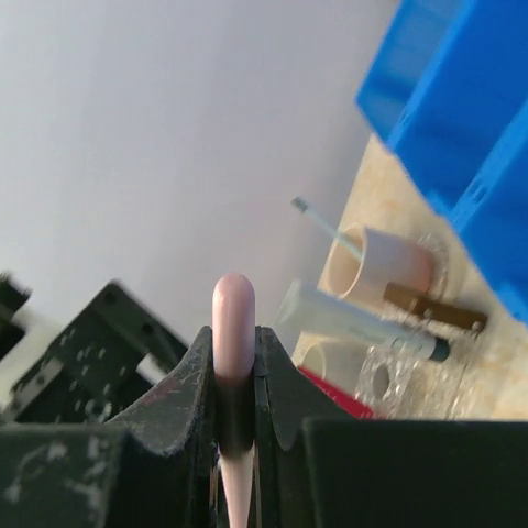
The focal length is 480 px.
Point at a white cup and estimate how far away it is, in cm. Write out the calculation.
Location: (396, 261)
Edge pixels: (331, 256), (431, 284)
Span in pixels = √((431 − 331)² + (284 − 256)²) = 104 px
Real span ≈ 12.0 cm
Depth = focal length × real span ÷ span in pixels = 480 × 12.0 ÷ 104 = 55.4 cm
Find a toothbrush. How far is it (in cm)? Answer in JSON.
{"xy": [298, 202], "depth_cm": 57.5}
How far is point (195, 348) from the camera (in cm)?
11.7
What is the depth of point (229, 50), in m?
0.758
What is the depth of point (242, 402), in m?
0.106
